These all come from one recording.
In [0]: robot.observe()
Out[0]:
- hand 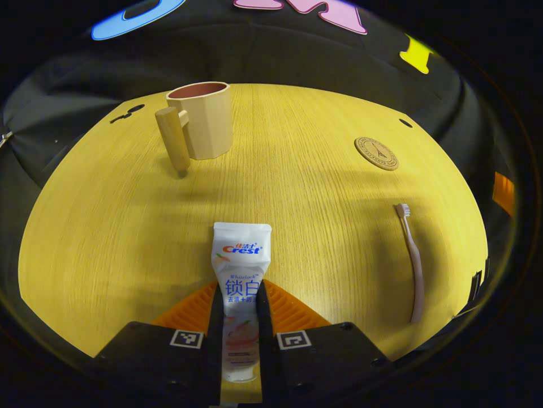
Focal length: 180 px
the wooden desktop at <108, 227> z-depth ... 6 inches.
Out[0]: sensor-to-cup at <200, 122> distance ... 7 inches.
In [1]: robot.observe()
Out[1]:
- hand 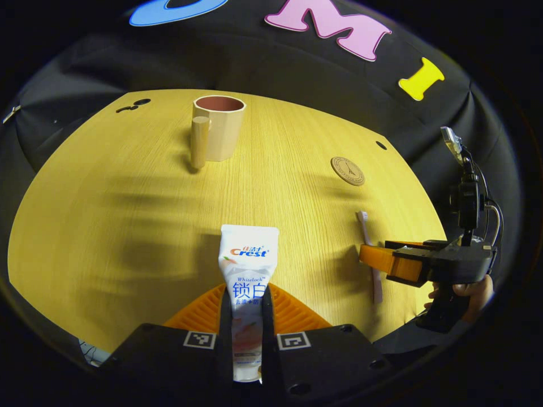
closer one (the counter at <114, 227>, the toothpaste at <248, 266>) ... The toothpaste.
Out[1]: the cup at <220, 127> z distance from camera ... 9 inches.
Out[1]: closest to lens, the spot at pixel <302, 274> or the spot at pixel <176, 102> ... The spot at pixel <302, 274>.
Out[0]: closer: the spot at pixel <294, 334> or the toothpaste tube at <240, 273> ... The spot at pixel <294, 334>.
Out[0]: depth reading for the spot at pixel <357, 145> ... 11 inches.
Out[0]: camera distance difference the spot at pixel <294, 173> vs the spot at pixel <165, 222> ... 2 inches.
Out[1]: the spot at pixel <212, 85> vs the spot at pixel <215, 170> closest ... The spot at pixel <215, 170>.
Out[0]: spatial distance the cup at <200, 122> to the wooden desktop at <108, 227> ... 7 inches.
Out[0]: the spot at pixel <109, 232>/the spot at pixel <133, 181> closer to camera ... The spot at pixel <109, 232>.
